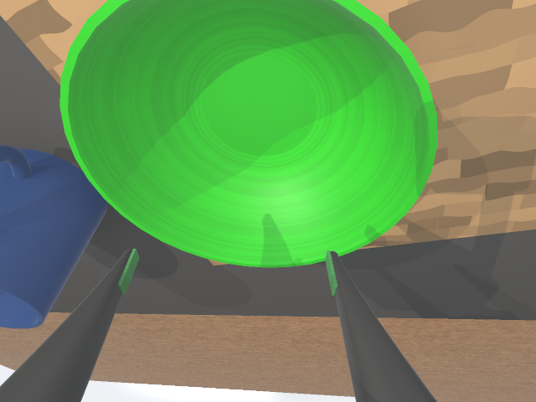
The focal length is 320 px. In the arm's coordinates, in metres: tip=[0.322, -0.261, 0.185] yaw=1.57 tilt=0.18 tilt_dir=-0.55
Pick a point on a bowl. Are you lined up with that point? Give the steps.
Bowl: pixel (249, 124)
Spot straight below the gripper: (260, 111)
Offset right in the picture: about -0.007 m
Offset up in the picture: about -0.009 m
Picture right, in the arm's axes = (cos(yaw), sin(yaw)) = (cos(1.57), sin(1.57)) = (0.001, 1.000)
Picture up, in the arm's axes = (-sin(yaw), cos(yaw)) = (-1.000, 0.001)
Move = offset right * picture right + offset up * picture up = -0.007 * (0.001, 1.000) + (-0.009) * (-1.000, 0.001) = (0.009, -0.007) m
Goal = tip + move = (0.322, -0.261) + (0.009, -0.007) = (0.331, -0.268) m
Length of the move = sqrt(0.009^2 + (-0.007)^2) = 0.011 m
Lined up (within 0.02 m)? 0.011 < 0.02, so yes
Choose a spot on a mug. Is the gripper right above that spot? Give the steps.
Mug: pixel (41, 231)
Spot straight below the gripper: (260, 111)
Offset right in the picture: about -0.134 m
Offset up in the picture: about -0.066 m
Picture right, in the arm's axes = (cos(yaw), sin(yaw)) = (cos(1.57), sin(1.57)) = (0.001, 1.000)
Picture up, in the arm's axes = (-sin(yaw), cos(yaw)) = (-1.000, 0.001)
Move = offset right * picture right + offset up * picture up = -0.134 * (0.001, 1.000) + (-0.066) * (-1.000, 0.001) = (0.066, -0.134) m
Goal = tip + move = (0.322, -0.261) + (0.066, -0.134) = (0.388, -0.395) m
Length of the move = sqrt(0.066^2 + (-0.134)^2) = 0.149 m
Lined up (within 0.02 m)? 0.149 >= 0.02, so no
